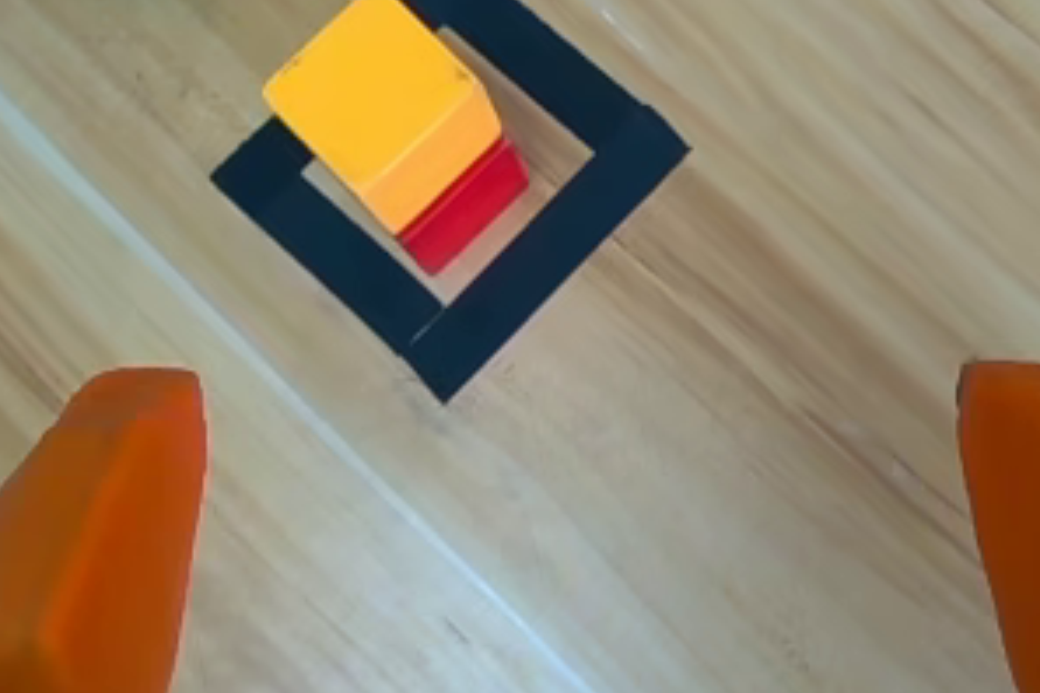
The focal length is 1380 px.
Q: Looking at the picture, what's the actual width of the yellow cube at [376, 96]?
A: Close to 4.8 cm.
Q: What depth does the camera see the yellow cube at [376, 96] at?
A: Depth: 32.6 cm.
